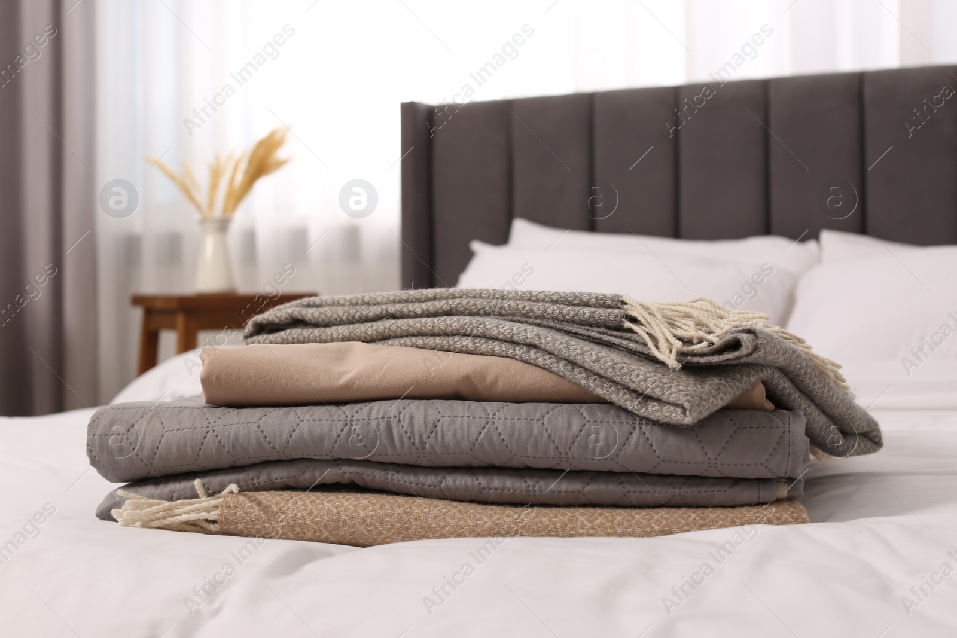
longest side of the grey knitted throw located at (585, 350) = 21.3 inches
the beige woven throw located at (424, 519) end-to-end length = 22.2 inches
est. length of the stack of folded blankets located at (484, 421) = 25.4 inches
closer: the white ceramic vase located at (215, 258) or the white pillow located at (633, 274) = the white pillow
